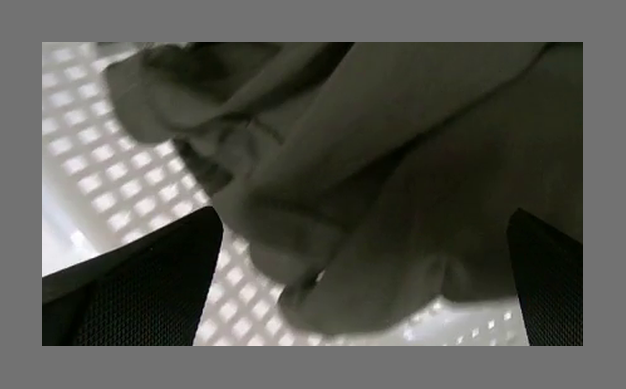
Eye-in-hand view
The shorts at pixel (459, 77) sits 5.3 cm from the gripper's fingertips.
